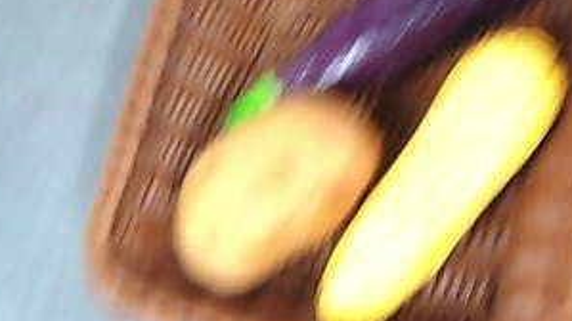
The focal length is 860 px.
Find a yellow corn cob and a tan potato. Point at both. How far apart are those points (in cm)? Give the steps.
Yellow corn cob: pixel (496, 106), depth ≈ 32.6 cm
Tan potato: pixel (276, 184), depth ≈ 33.5 cm
Difference across the image ≈ 8.7 cm
Depth difference = 33.5 - 32.6 = 0.9 cm
Straight-line distance = sqrt(difference across the image^2 + depth difference^2) = sqrt(8.7^2 + 0.9^2) = 8.7 cm
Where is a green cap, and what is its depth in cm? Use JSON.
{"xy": [263, 92], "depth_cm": 38.1}
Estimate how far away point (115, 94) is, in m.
0.442
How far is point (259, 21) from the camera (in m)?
0.411
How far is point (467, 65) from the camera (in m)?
0.334
